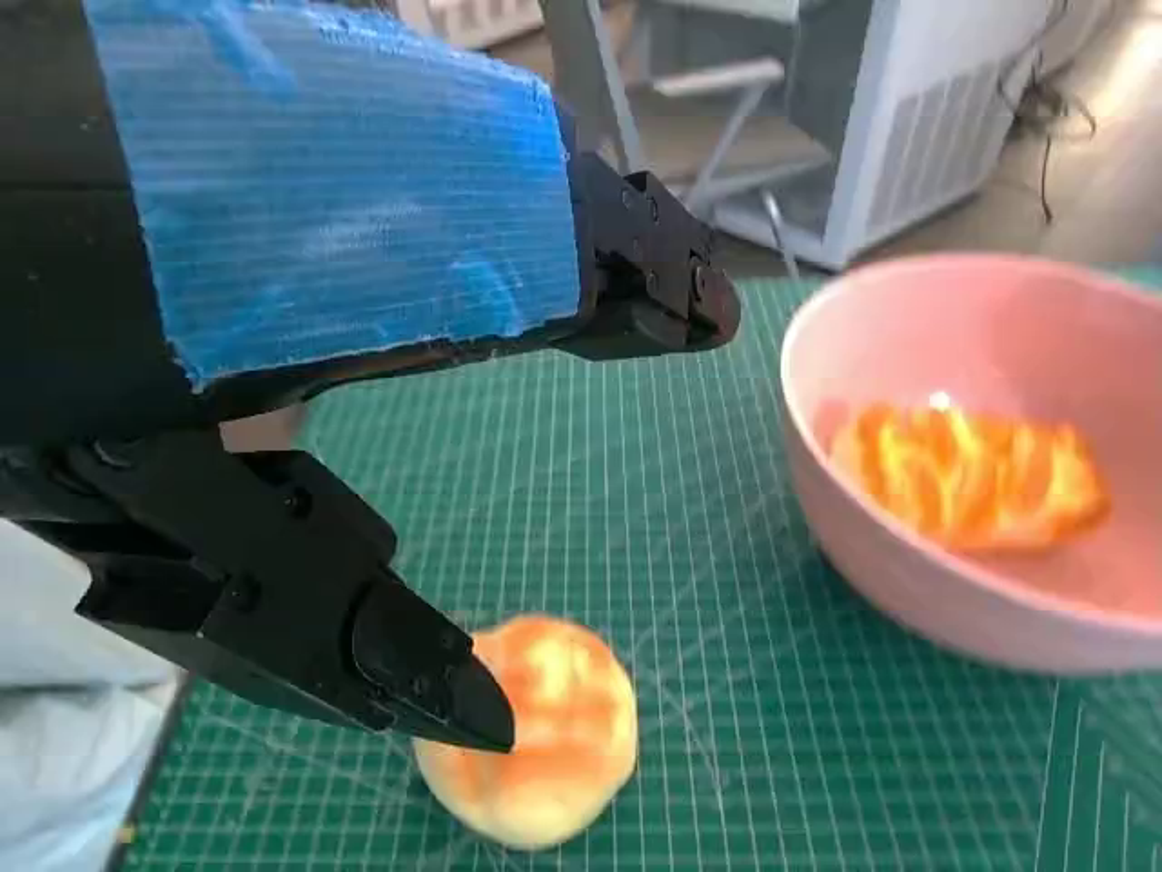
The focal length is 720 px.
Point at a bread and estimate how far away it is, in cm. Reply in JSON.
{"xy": [983, 482], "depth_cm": 28.0}
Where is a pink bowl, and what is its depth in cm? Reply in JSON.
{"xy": [1046, 340], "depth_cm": 33.2}
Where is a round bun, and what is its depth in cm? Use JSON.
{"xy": [531, 798], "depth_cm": 20.3}
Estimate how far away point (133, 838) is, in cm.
25.5
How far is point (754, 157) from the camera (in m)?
1.307
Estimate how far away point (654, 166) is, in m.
1.267
